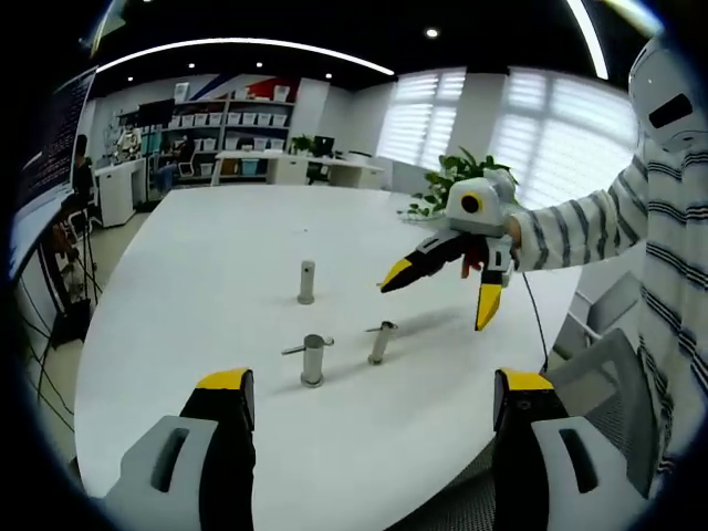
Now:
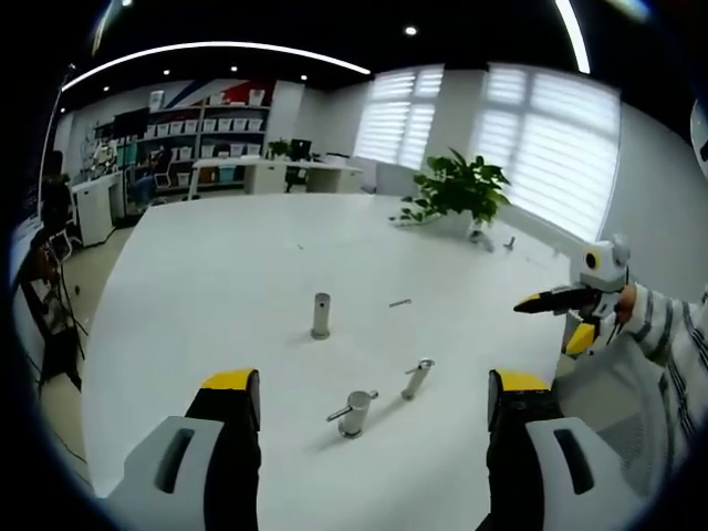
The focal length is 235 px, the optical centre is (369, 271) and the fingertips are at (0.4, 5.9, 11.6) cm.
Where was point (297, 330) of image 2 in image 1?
[285, 295]
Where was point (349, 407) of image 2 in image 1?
[303, 347]
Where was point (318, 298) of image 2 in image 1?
[303, 264]
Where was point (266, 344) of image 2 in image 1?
[255, 308]
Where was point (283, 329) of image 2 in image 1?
[274, 293]
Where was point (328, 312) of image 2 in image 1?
[313, 278]
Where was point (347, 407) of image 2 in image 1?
[302, 347]
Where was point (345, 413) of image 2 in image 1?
[299, 351]
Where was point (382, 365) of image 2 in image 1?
[356, 330]
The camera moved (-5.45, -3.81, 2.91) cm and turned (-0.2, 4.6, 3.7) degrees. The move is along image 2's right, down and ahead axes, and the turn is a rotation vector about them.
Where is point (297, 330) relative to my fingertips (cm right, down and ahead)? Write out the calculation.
Match in image 1: (285, 295)
Lens distortion: small
With the camera's turn undone = (285, 295) rotated by (0.2, -4.6, -3.7) degrees = (265, 301)
Shift in x = 265 - 297 = -32 px
Pixels from centre = 265 - 369 = -104 px
Depth = (focal length * move right - pixels from centre * move ahead) / shift = (235 * (-5.45) - (-104) * 2.91) / (-32) = (-1280.75 - (-302.64)) / (-32) = -978.11 / (-32) = 30.6 cm
Right of the camera ~ -10.0 cm
Down from the camera ~ 8.1 cm
Offset = (right, down, depth) - fingertips = (-10.0, 8.1, 30.6) - (0.4, 5.9, 11.6) = (-10.4, 2.2, 19.0) cm
Is that point where the fingertips would close? no
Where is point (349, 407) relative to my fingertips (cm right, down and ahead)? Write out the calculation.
Match in image 1: (303, 347)
Lens distortion: significant, but it mostly cancels in the depth
With the camera's turn undone = (303, 347) rotated by (0.2, -4.6, -3.7) degrees = (287, 353)
Shift in x = 287 - 349 = -62 px
Pixels from centre = 287 - 369 = -82 px
Depth = (focal length * move right - pixels from centre * move ahead) / shift = (235 * (-5.45) - (-82) * 2.91) / (-62) = (-1280.75 - (-238.62)) / (-62) = -1042.13 / (-62) = 16.8 cm
Right of the camera ~ -1.7 cm
Down from the camera ~ 11.2 cm
Offset = (right, down, depth) - fingertips = (-1.7, 11.2, 16.8) - (0.4, 5.9, 11.6) = (-2.1, 5.3, 5.2) cm
Is that point where the fingertips would close? no
